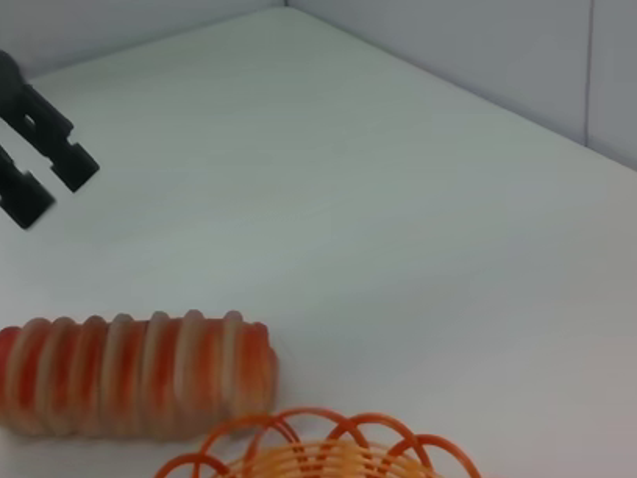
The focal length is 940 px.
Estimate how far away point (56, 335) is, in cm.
45.6
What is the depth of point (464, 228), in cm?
54.5
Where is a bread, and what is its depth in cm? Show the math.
Pixel: (122, 369)
Edge pixels: (121, 314), (128, 437)
Span in the image = √((128 - 121)² + (437 - 314)²) = 123 px
Actual span ≈ 5.8 cm
Distance from the camera = focal length × actual span / span in the image = 940 × 5.8 / 123 = 44.3 cm
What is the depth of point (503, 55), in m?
0.65
